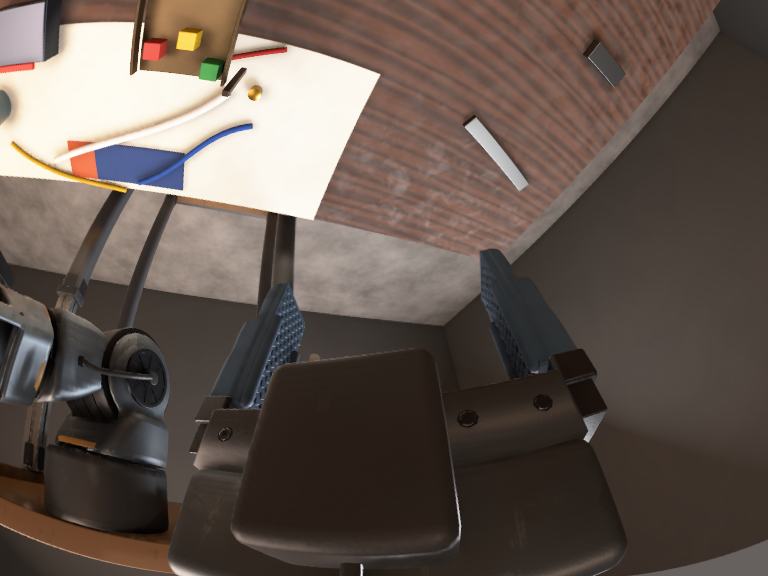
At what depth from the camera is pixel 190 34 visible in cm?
24.8

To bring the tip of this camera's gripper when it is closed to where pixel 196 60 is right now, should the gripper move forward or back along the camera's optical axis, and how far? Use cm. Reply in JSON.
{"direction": "forward", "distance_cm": 14.0}

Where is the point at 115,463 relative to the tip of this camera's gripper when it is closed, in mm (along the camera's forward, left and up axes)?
(26, 247, -160)

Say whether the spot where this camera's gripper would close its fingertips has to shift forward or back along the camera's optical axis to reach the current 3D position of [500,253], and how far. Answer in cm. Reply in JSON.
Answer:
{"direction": "back", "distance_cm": 1.9}

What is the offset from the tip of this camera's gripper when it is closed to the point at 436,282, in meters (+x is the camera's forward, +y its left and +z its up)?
(2.226, -0.397, 0.043)

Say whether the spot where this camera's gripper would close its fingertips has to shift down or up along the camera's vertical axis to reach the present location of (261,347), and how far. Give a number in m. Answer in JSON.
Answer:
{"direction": "down", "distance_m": 0.022}

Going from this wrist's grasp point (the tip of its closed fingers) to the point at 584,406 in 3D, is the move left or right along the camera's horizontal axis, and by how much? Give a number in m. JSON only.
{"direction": "right", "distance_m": 0.051}

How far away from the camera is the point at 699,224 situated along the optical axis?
104.7 centimetres

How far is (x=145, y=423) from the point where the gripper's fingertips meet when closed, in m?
0.289

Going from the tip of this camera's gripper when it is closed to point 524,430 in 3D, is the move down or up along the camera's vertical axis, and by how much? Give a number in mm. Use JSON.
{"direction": "down", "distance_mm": 29}

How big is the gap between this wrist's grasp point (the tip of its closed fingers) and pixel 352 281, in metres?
2.068

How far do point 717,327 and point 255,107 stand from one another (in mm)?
1988

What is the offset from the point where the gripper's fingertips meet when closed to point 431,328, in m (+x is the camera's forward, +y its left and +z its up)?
(2.766, -0.443, -0.378)

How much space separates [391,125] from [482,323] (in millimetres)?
2214

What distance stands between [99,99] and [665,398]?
235.6cm

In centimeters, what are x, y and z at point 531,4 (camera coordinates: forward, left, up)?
(36.3, -26.6, 51.1)

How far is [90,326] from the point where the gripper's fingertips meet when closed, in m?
0.298

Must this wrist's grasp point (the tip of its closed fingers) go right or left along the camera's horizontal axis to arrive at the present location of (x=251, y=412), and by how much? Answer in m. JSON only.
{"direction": "left", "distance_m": 0.037}

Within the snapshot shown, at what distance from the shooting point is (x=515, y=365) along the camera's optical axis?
11.0 cm

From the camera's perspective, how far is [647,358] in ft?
4.175
